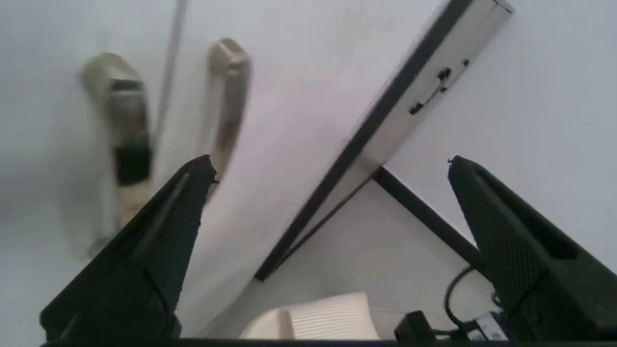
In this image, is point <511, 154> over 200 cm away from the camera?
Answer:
No
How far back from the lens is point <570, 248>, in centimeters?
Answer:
7.7 cm
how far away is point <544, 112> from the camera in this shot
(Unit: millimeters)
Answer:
981 mm
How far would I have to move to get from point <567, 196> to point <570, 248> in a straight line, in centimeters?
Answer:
124.5 cm
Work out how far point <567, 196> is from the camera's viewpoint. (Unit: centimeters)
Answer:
102.7 cm
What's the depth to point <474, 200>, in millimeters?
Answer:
105 mm
